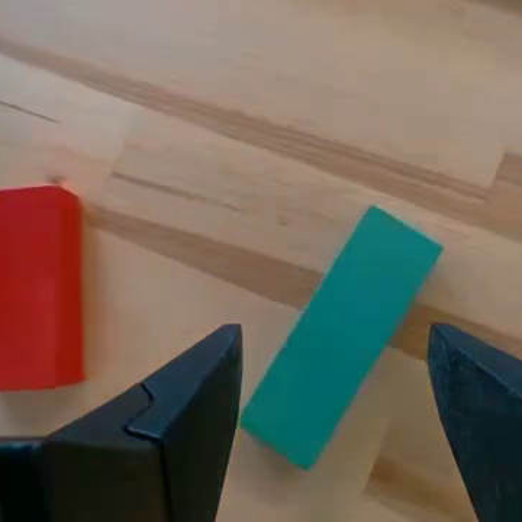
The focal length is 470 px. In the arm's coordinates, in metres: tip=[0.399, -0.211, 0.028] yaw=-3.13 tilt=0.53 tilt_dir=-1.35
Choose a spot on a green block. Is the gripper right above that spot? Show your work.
Green block: at (384, 261)
Where the gripper would land: (343, 341)
Gap right in the image: about 0.011 m
Gap up in the image: about 0.022 m
Image right, in the arm's axes = (cos(yaw), sin(yaw)) = (cos(-3.13), sin(-3.13)) = (-1.000, -0.012)
Image up, in the arm's axes = (-sin(yaw), cos(yaw)) = (0.012, -1.000)
Move = gap right * image right + gap up * image up = 0.011 * (-1.000, -0.012) + 0.022 * (0.012, -1.000) = (-0.011, -0.022) m
Goal = tip + move = (0.399, -0.211) + (-0.011, -0.022) = (0.388, -0.233) m
Length of the move = sqrt((-0.011)^2 + (-0.022)^2) = 0.025 m
Lined up (within 0.02 m)? 0.025 >= 0.02, so no
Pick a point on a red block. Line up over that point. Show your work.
Red block: at (23, 354)
Where the gripper would land: (343, 341)
Gap right in the image: about -0.095 m
Gap up in the image: about -0.004 m
Image right, in the arm's axes = (cos(yaw), sin(yaw)) = (cos(-3.13), sin(-3.13)) = (-1.000, -0.012)
Image up, in the arm's axes = (-sin(yaw), cos(yaw)) = (0.012, -1.000)
Move = gap right * image right + gap up * image up = -0.095 * (-1.000, -0.012) + (-0.004) * (0.012, -1.000) = (0.095, 0.005) m
Goal = tip + move = (0.399, -0.211) + (0.095, 0.005) = (0.494, -0.206) m
Length of the move = sqrt(0.095^2 + 0.005^2) = 0.095 m
Lined up already (within 0.02 m)? 0.095 >= 0.02, so no
